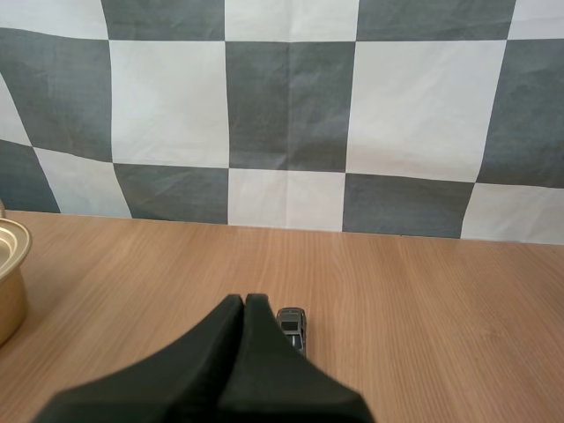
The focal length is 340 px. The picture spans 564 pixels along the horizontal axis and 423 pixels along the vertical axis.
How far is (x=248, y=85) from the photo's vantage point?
0.425 metres

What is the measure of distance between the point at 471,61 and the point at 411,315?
11.12 inches

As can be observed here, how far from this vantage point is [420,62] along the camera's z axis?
1.254 feet

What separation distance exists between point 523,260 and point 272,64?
0.386 metres

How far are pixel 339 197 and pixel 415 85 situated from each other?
6.39 inches

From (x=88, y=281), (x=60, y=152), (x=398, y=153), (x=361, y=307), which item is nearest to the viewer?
(x=361, y=307)

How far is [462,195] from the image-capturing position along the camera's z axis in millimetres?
426

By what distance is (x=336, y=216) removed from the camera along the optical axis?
0.463m

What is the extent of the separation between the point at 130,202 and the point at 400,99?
0.385m

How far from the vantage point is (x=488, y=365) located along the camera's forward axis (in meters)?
0.277

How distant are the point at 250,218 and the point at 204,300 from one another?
0.158 meters

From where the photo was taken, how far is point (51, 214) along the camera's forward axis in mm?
492

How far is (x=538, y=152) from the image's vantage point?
38.9 cm

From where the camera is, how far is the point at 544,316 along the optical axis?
32.7 cm

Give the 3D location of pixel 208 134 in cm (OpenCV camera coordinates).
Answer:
(-10.0, -10.7, 45.2)

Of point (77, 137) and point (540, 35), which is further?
point (77, 137)

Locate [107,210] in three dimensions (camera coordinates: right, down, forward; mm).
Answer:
(-263, -7, 507)

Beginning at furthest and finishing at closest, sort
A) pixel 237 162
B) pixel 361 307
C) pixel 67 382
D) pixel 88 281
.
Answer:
pixel 237 162 → pixel 88 281 → pixel 361 307 → pixel 67 382

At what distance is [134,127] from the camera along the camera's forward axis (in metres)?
0.455

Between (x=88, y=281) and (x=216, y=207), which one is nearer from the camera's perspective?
(x=88, y=281)

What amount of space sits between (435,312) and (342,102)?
0.258 metres

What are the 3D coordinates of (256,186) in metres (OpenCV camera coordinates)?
(-0.038, -0.039, 0.464)

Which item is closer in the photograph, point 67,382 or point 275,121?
point 67,382
